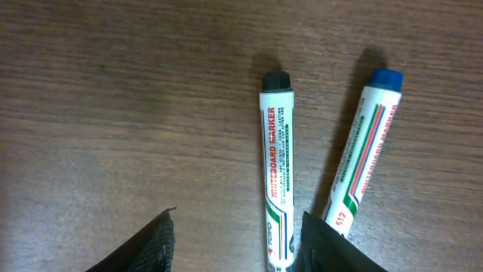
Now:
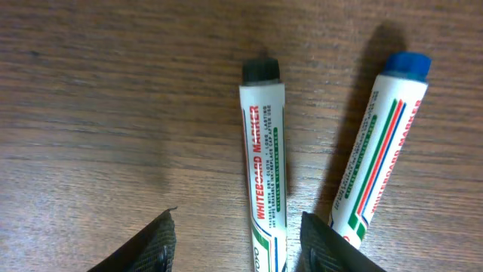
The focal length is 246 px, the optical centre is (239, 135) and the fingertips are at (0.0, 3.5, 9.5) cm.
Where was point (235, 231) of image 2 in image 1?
[251, 211]
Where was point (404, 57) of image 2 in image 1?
[383, 73]
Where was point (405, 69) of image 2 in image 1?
[384, 82]
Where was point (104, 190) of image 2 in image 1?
[145, 176]
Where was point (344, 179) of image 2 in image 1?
[340, 167]
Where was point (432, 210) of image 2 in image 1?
[412, 195]
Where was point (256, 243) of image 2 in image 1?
[269, 218]
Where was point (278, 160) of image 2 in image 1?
[289, 150]
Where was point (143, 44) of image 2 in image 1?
[185, 59]
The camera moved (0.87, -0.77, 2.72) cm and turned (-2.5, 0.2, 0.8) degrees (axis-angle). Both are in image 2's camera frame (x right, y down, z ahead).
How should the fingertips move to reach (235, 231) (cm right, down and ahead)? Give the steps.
In image 1: (251, 211)
Lens distortion: small
Corrected for the turn = (251, 211) rotated by (2.5, -0.2, -0.8) degrees = (251, 199)
Parallax in y = 199 - 231 = -32 px
Pixels from centre = 199 - 135 = 64 px
Depth = (focal length · move down - pixels from centre · move ahead) / parallax = (246 · (-0.77) - 64 · 2.72) / (-32) = (-189.42 - 174.08) / (-32) = -363.5 / (-32) = 11.4 cm
Right of the camera = (x - centre x) · depth / focal length = (235 - 239) · 11.4 / 246 = -0.2 cm
Down from the camera = (y - centre y) · depth / focal length = (231 - 135) · 11.4 / 246 = 4.4 cm
Offset = (right, down, depth) - fingertips = (-0.2, 4.4, 11.4) - (0.0, 3.5, 9.5) = (-0.2, 0.9, 1.9) cm
Between the fingers? maybe
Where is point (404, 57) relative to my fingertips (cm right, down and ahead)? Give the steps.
In image 1: (383, 73)
Lens distortion: small
Corrected for the turn = (383, 73) rotated by (2.5, -0.2, -0.8) degrees = (383, 60)
Parallax in x = 383 - 404 = -21 px
Pixels from centre = 383 - 239 = 144 px
Depth = (focal length · move right - pixels from centre · move ahead) / parallax = (246 · 0.87 - 144 · 2.72) / (-21) = (214.02 - 391.68) / (-21) = -177.66 / (-21) = 8.5 cm
Right of the camera = (x - centre x) · depth / focal length = (404 - 239) · 8.5 / 246 = 5.7 cm
Down from the camera = (y - centre y) · depth / focal length = (57 - 135) · 8.5 / 246 = -2.7 cm
Offset = (right, down, depth) - fingertips = (5.7, -2.7, 8.5) - (0.0, 3.5, 9.5) = (5.7, -6.2, -1.0) cm
Between the fingers? no
